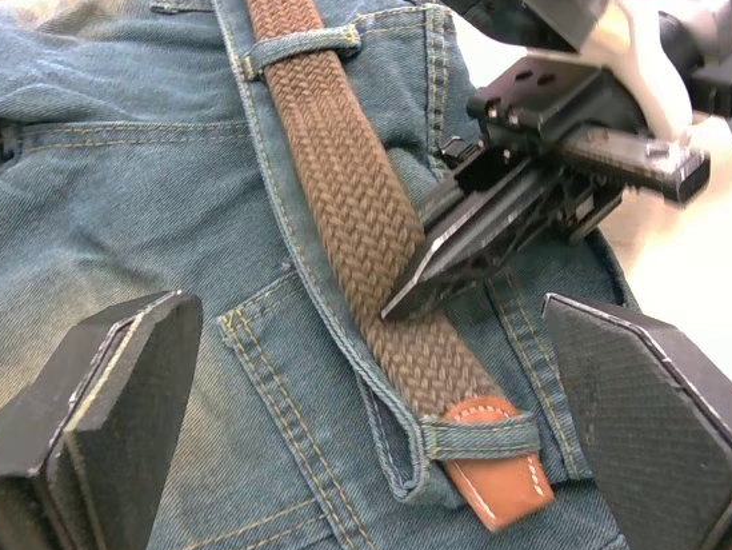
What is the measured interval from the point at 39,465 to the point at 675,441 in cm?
7.9

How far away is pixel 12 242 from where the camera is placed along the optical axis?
0.178 m

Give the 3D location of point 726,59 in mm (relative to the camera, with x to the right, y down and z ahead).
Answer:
(114, -68, 170)

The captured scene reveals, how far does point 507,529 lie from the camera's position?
0.149 meters

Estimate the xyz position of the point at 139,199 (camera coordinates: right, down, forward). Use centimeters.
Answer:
(-8.2, -2.7, 18.7)

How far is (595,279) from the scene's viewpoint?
196 millimetres

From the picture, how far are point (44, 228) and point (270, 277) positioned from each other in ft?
0.276

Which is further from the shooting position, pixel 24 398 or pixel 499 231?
pixel 499 231

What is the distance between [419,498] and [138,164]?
0.498 feet

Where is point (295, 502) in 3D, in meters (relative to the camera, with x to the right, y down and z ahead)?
(-0.020, 0.065, 0.147)

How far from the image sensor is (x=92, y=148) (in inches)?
7.61

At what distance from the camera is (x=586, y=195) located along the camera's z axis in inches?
7.07

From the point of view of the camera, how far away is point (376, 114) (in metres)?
0.218

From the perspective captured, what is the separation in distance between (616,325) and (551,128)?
9.1 centimetres

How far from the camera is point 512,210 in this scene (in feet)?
0.546

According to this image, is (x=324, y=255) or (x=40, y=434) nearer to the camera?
(x=40, y=434)

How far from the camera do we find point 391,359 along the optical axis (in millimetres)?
163

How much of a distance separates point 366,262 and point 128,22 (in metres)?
0.162

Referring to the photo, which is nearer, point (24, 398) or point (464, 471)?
point (24, 398)

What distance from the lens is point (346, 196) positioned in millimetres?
182

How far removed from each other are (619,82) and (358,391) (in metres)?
0.122
